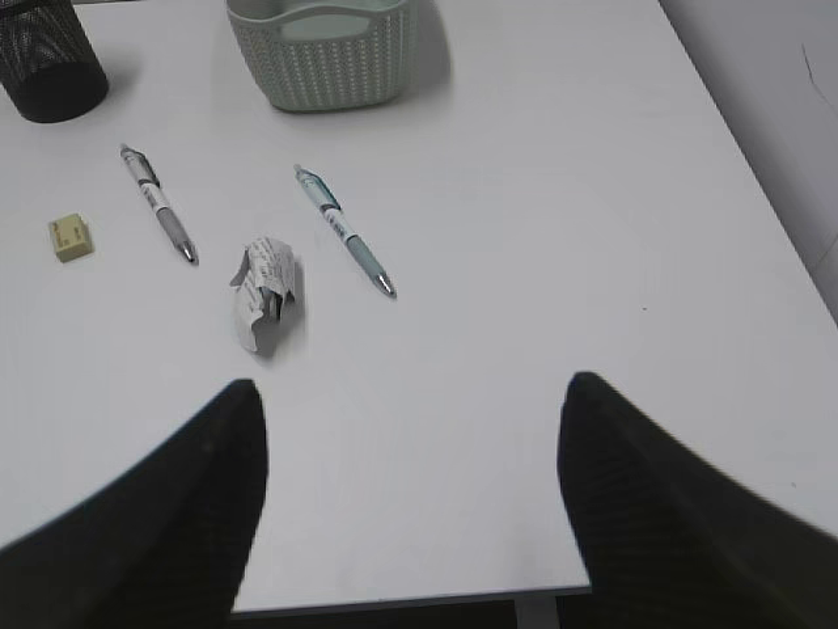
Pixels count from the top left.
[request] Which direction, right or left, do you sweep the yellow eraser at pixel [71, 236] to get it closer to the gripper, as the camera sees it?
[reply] Right
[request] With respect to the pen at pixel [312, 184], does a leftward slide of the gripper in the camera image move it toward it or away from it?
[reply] Toward it
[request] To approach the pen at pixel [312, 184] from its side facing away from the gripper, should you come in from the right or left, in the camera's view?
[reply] Left
